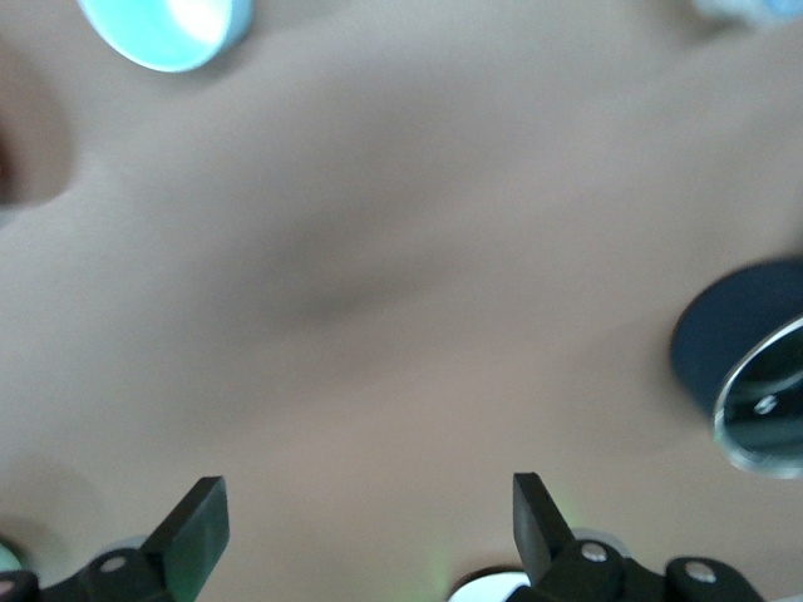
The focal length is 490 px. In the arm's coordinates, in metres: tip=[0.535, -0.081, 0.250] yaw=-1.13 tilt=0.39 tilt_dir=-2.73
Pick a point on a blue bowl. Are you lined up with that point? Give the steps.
Blue bowl: at (171, 36)
Where the gripper would land: (390, 224)
Gap right in the picture ≈ -0.136 m
Gap up in the picture ≈ 0.131 m
Picture right, in the arm's axes = (cos(yaw), sin(yaw)) = (cos(-1.13), sin(-1.13)) = (0.427, -0.904)
Picture up, in the arm's axes = (-sin(yaw), cos(yaw)) = (0.904, 0.427)
Move = gap right × picture right + gap up × picture up = -0.136 × (0.427, -0.904) + 0.131 × (0.904, 0.427) = (0.060, 0.179) m
New position = tip + move = (0.535, -0.081) + (0.060, 0.179) = (0.595, 0.098) m
Distance to move = √(0.060² + 0.179²) = 0.189 m
Lined up (within 0.02 m)? 0.189 ≥ 0.02, so no
